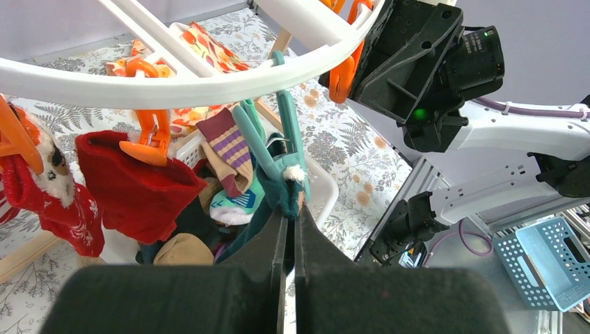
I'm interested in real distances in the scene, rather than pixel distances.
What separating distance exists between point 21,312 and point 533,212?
108.6 cm

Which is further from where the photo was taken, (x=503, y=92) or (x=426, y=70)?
(x=503, y=92)

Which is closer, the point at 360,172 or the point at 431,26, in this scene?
the point at 431,26

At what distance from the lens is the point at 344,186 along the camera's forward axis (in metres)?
0.734

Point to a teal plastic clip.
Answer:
(288, 129)

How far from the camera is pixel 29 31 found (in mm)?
535

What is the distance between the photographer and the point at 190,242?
42.0 centimetres

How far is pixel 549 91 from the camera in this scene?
64.3 centimetres

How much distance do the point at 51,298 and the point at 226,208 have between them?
26.5cm

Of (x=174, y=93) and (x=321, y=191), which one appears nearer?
(x=174, y=93)

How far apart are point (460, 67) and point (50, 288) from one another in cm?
58.9

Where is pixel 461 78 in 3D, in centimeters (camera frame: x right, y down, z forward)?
(17.4, -9.6, 31.2)

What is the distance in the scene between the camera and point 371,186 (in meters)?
0.775

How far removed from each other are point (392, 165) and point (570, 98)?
15.93 inches

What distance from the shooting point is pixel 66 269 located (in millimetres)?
428

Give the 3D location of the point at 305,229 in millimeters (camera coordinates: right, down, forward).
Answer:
(3, 21, 105)

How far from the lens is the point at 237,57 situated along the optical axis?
28.79 inches

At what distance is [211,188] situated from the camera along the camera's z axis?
1.615 ft
